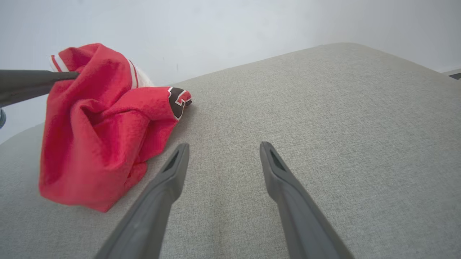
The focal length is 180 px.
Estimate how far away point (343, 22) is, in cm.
53.8
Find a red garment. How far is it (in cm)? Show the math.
Location: (112, 117)
Edges: (52, 200), (131, 62)
Size in the image = sqrt((131 - 52)^2 + (200 - 62)^2) = 159 px
Actual size: about 16.9 cm
Distance = focal length * actual size / size in the image = 180 * 16.9 / 159 = 19.1 cm
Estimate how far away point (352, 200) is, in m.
0.150
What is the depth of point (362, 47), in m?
0.380
